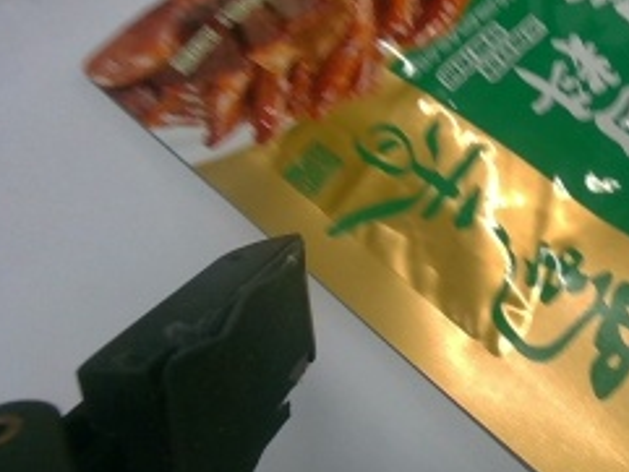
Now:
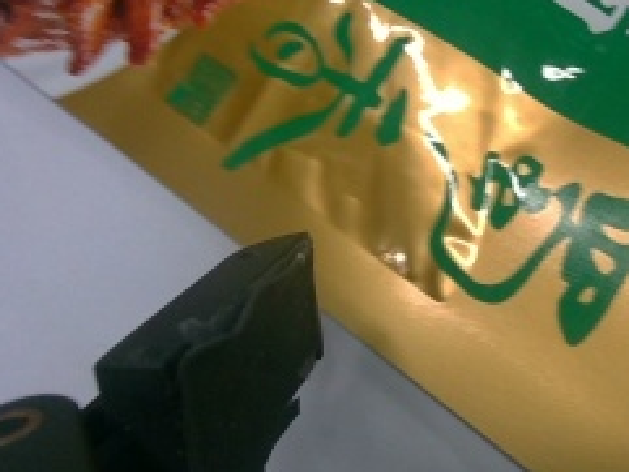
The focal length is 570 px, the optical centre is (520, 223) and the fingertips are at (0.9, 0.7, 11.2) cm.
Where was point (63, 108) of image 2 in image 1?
[198, 174]
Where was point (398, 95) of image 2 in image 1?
[472, 190]
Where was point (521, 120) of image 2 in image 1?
[568, 219]
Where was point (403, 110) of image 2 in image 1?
[476, 203]
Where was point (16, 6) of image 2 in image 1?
[165, 88]
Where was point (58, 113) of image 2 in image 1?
[193, 178]
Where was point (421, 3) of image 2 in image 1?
[495, 120]
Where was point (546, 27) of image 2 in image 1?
[591, 148]
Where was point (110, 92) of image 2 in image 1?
[237, 165]
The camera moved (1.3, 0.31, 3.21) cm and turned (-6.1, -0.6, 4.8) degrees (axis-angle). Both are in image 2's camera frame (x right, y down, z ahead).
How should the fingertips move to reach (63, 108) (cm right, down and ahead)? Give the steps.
Match in image 1: (198, 174)
Lens distortion: small
With the camera's turn undone = (198, 174) rotated by (6.1, 0.6, -4.8) degrees = (196, 140)
Shift in x = 196 - 63 = 133 px
Pixels from centre = 196 - 520 = -324 px
Depth = (focal length × move right - pixels from centre × move ahead) / shift = (570 × 1.3 - (-324) × 3.21) / 133 = (741 - (-1040.04)) / 133 = 1781.04 / 133 = 13.4 cm
Right of the camera ≈ -10.9 cm
Down from the camera ≈ -2.7 cm
Offset = (right, down, depth) - fingertips = (-10.9, -2.7, 13.4) - (0.9, 0.7, 11.2) = (-11.8, -3.4, 2.2) cm
Between the fingers? no
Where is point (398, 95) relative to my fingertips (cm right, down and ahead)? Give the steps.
Match in image 1: (472, 190)
Lens distortion: small
With the camera's turn undone = (472, 190) rotated by (6.1, 0.6, -4.8) degrees = (472, 133)
Shift in x = 472 - 398 = 74 px
Pixels from centre = 472 - 520 = -48 px
Depth = (focal length × move right - pixels from centre × move ahead) / shift = (570 × 1.3 - (-48) × 3.21) / 74 = (741 - (-154.08)) / 74 = 895.08 / 74 = 12.1 cm
Right of the camera = (x - centre x) × depth / focal length = (398 - 520) × 12.1 / 570 = -2.6 cm
Down from the camera = (y - centre y) × depth / focal length = (95 - 223) × 12.1 / 570 = -2.7 cm
Offset = (right, down, depth) - fingertips = (-2.6, -2.7, 12.1) - (0.9, 0.7, 11.2) = (-3.5, -3.4, 0.9) cm
Between the fingers? no
